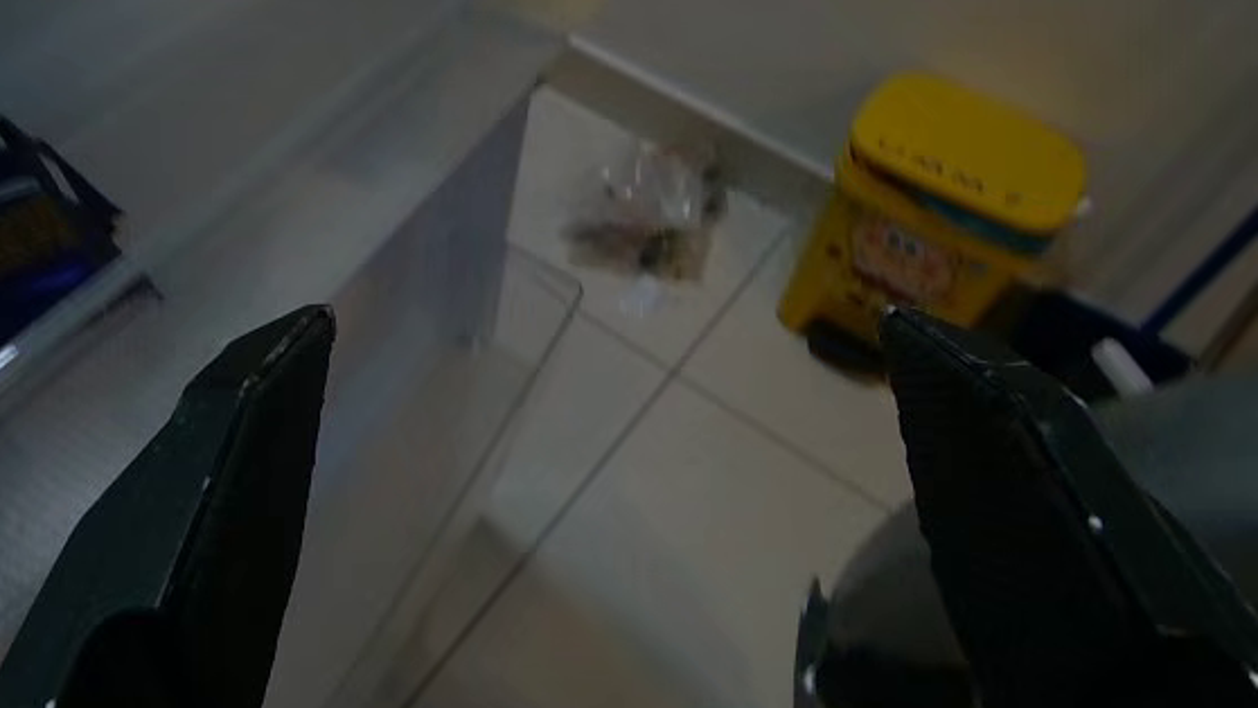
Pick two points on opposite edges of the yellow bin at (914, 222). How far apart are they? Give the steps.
Real size ≈ 20.1 cm
Edge pixels: (836, 191), (1026, 268)
Size in the image = √((1026 − 836)² + (268 − 191)²) = 205 px
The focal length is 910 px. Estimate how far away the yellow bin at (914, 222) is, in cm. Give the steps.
Depth = focal length × real size ÷ size in the image = 910 × 20.1 ÷ 205 = 89.2 cm
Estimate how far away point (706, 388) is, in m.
1.051
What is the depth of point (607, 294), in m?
1.132
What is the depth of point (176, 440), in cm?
7.9
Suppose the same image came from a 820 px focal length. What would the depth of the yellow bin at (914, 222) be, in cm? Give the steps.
Depth = focal length × real size ÷ size in the image = 820 × 20.1 ÷ 205 = 80.4 cm
